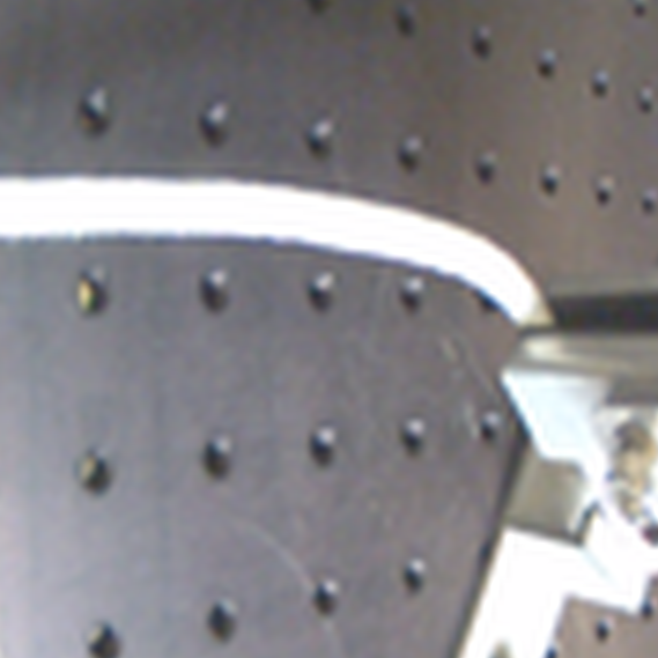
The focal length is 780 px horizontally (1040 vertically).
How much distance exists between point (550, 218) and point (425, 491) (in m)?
0.065

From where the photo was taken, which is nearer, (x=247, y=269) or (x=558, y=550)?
(x=247, y=269)

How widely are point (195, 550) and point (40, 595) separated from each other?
29 millimetres

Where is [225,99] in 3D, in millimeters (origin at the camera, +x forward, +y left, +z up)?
(144, 20, 32)

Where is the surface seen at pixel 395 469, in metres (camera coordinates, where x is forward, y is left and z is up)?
(0.163, -0.014, -0.022)

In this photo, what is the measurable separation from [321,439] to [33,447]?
57mm

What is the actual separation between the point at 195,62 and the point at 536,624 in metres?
0.127

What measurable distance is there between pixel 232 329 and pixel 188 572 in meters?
0.035

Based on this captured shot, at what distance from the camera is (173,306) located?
0.137 m

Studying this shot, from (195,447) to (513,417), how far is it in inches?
3.23

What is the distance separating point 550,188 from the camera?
0.197m

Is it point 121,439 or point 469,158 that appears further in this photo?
point 469,158

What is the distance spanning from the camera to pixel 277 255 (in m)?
0.149

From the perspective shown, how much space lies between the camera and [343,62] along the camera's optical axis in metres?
0.159

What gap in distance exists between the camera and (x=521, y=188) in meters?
0.187

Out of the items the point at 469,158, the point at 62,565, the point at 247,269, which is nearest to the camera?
the point at 62,565

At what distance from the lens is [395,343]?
16.4 centimetres

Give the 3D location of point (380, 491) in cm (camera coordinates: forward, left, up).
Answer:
(16.1, -1.1, -2.6)

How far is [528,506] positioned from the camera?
0.183 meters

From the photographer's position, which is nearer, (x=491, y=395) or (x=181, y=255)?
(x=181, y=255)

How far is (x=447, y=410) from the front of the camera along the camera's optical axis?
6.77 inches

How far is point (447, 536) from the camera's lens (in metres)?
0.171

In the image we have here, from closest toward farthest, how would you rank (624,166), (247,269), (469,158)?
(247,269) → (469,158) → (624,166)
